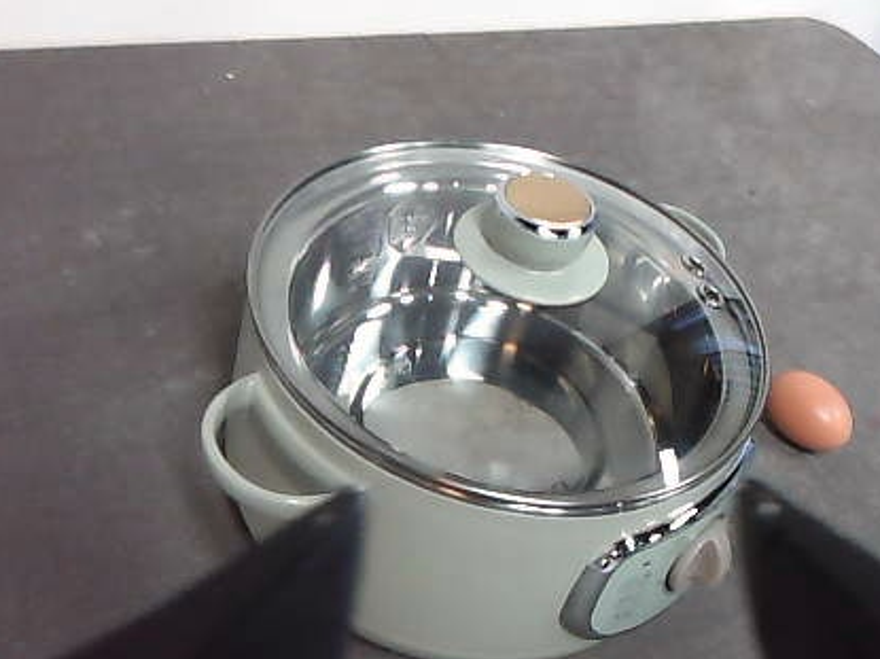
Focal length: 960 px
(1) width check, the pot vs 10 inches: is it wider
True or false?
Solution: False
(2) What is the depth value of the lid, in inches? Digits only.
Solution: 21.2
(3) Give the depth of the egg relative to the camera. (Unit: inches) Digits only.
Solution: 23.4
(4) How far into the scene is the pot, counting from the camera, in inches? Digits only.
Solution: 21.2
